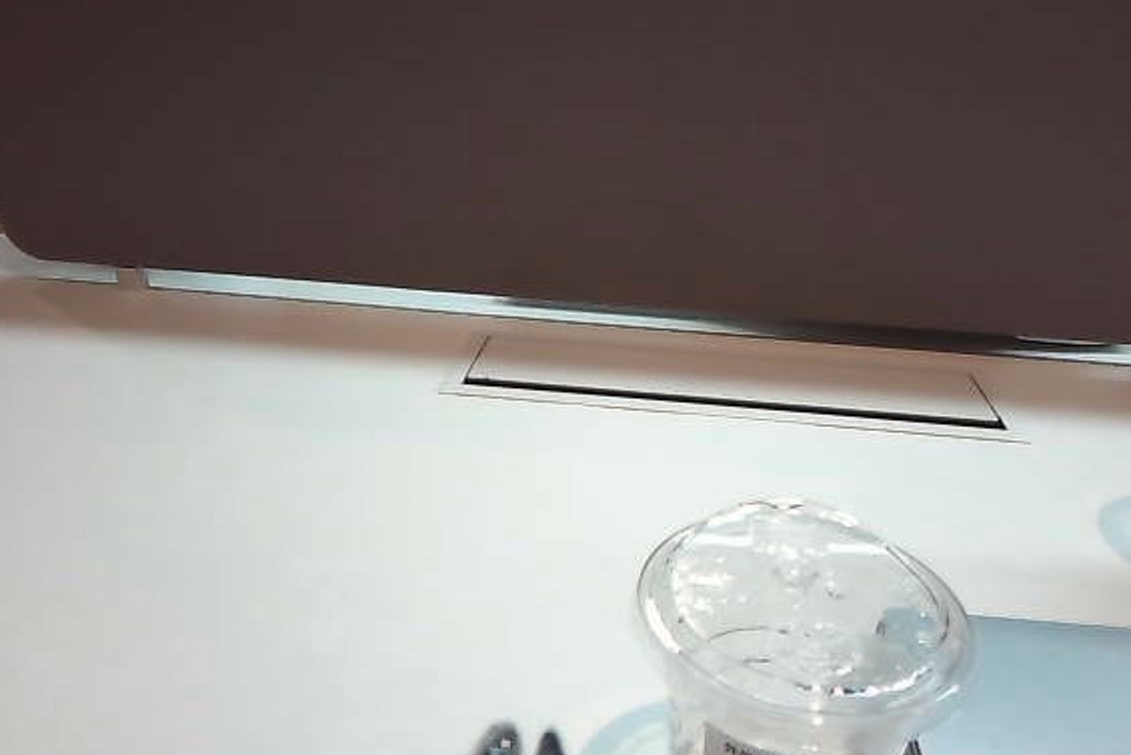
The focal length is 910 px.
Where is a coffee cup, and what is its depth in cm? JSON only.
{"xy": [799, 697], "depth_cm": 22.6}
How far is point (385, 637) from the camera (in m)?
0.405
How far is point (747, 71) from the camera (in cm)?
64.0
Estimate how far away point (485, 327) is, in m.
0.751
